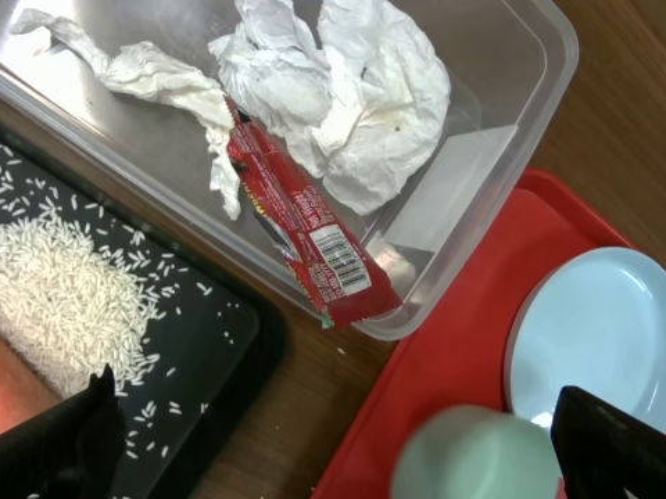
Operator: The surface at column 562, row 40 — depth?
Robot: ~0.219 metres
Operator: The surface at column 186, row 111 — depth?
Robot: ~0.266 metres
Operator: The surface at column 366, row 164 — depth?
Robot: ~0.258 metres
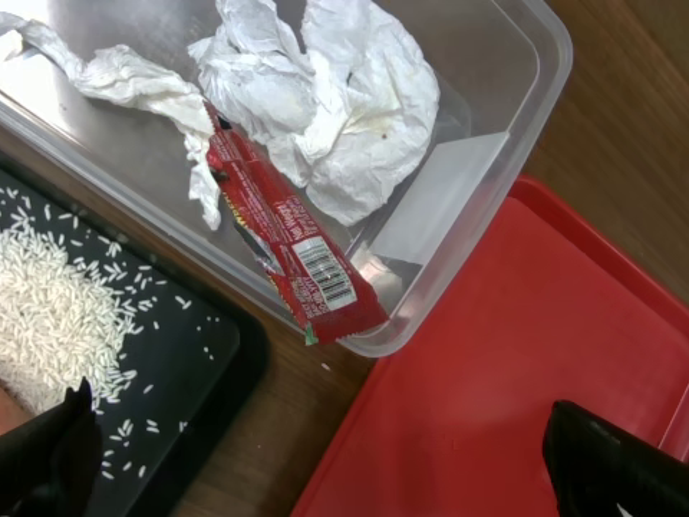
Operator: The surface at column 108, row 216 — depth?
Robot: ~0.252 metres
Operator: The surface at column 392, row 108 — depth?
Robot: ~0.245 metres
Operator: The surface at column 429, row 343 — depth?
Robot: ~0.328 metres
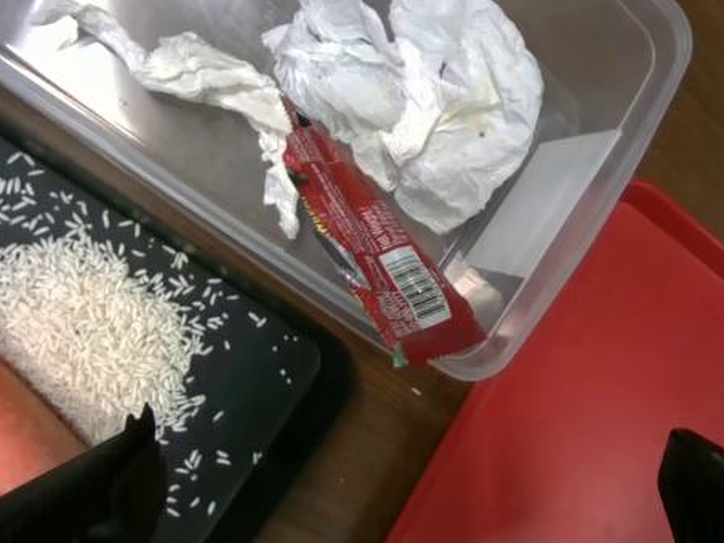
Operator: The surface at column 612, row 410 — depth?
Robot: ~0.330 metres
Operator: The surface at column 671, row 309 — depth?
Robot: ~0.338 metres
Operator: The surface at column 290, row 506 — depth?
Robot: ~0.289 metres
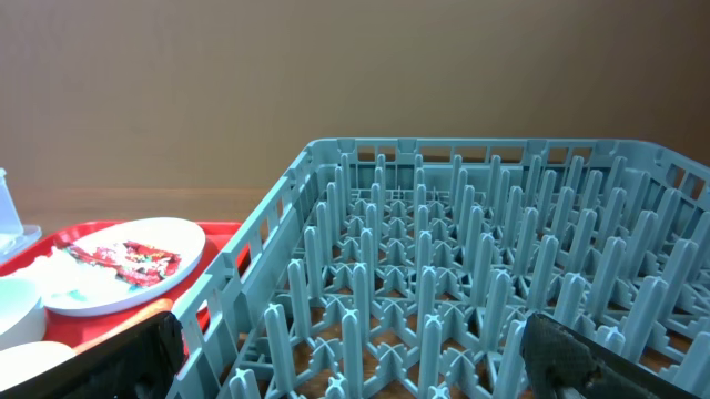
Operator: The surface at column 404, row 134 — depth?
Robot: ~0.586 metres
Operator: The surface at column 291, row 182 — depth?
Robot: ~0.450 metres
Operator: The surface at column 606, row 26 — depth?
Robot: ~0.496 metres
